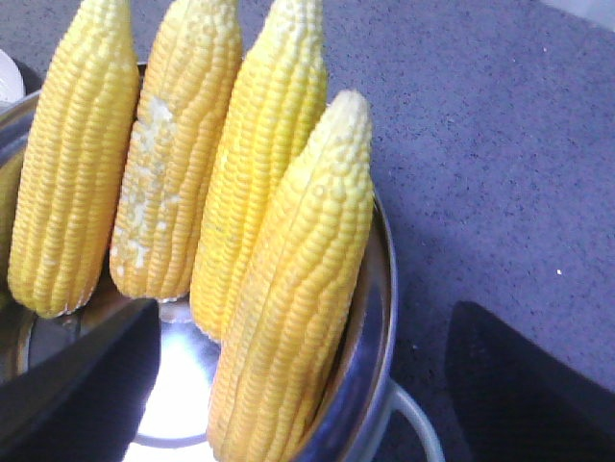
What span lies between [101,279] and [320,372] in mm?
155

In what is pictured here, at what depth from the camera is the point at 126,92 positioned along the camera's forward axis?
0.742 feet

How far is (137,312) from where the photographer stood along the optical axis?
4.10 inches

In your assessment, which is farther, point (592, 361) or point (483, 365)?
point (592, 361)

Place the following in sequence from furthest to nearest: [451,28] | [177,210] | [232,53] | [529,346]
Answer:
1. [451,28]
2. [177,210]
3. [232,53]
4. [529,346]

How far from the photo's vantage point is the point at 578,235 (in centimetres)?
35.2

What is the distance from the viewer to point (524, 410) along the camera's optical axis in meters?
0.085

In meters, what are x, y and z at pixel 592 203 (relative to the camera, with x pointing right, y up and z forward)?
(0.213, 0.010, 0.363)

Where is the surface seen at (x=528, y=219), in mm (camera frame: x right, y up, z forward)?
(165, -3, 359)

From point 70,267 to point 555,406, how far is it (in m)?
0.244

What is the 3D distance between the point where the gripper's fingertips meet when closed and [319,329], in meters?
0.078

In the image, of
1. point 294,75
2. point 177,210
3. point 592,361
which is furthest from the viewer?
point 592,361

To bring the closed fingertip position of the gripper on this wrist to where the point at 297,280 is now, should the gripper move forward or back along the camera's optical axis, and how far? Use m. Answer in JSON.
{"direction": "forward", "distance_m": 0.069}

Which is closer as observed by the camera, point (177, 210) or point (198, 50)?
point (198, 50)

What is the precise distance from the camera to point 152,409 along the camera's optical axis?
0.268 metres

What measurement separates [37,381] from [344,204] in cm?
12.2

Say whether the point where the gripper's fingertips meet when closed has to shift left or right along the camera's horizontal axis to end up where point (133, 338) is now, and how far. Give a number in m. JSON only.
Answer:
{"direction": "left", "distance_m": 0.036}

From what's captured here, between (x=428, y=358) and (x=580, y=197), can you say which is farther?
(x=580, y=197)

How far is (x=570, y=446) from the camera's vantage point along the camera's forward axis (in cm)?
7.0

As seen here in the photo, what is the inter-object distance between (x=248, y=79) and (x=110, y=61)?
6.5cm

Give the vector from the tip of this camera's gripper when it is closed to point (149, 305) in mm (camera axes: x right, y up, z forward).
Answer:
(-36, 10, -11)

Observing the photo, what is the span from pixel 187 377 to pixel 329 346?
0.374ft

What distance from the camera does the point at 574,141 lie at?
1.272ft

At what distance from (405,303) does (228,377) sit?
162 millimetres

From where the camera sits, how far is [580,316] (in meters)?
0.325

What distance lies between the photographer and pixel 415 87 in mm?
417

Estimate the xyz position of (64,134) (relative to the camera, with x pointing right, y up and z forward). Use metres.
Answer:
(-0.113, 0.038, 0.224)
